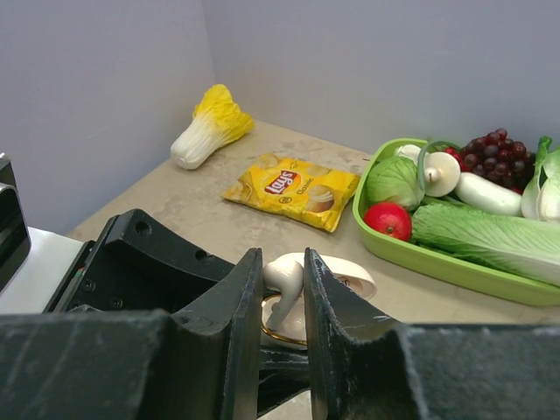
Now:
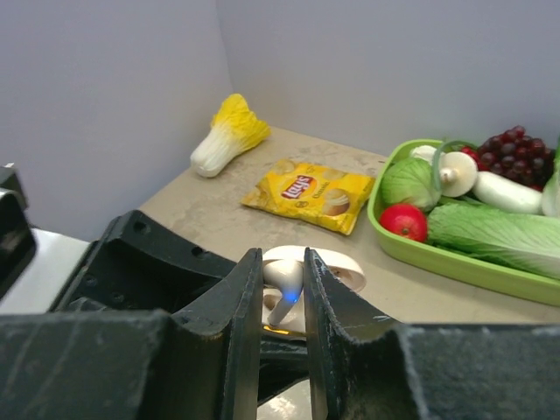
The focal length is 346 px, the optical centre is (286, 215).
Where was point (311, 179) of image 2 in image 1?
[294, 175]
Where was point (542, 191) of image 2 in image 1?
[521, 193]
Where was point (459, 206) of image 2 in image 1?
[443, 206]
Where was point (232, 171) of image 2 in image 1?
[213, 163]
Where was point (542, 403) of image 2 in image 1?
on the gripper
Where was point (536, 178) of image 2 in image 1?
[516, 181]
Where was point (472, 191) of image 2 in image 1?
[455, 191]
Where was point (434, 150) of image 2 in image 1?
[419, 149]
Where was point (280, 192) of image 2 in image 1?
[263, 186]
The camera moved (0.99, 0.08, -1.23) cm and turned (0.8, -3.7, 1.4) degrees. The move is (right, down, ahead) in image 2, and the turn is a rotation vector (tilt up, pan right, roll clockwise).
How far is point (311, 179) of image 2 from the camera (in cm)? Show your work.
In image 1: (294, 175)
Lens distortion: small
With the camera's turn undone = (294, 175) rotated by (-0.8, 3.7, -1.4) degrees = (315, 179)
Parallax in x = 315 - 311 = 4 px, too small to triangulate
Depth ≈ 71.5 cm
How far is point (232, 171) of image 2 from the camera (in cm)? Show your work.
In image 1: (213, 163)
Lens distortion: small
With the camera's turn undone = (213, 163) rotated by (-0.8, 3.7, -1.4) degrees = (235, 170)
Parallax in x = 235 - 232 = 3 px, too small to triangulate
Depth ≈ 80.3 cm
